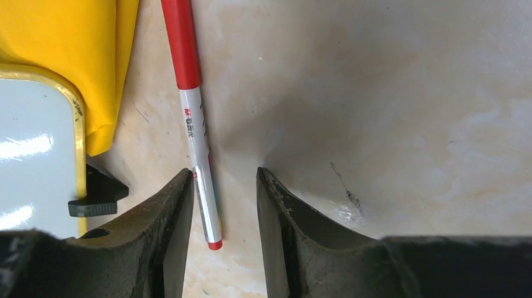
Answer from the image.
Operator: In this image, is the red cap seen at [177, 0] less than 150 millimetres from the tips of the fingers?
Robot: Yep.
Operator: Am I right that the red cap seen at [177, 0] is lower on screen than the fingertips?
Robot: Nope.
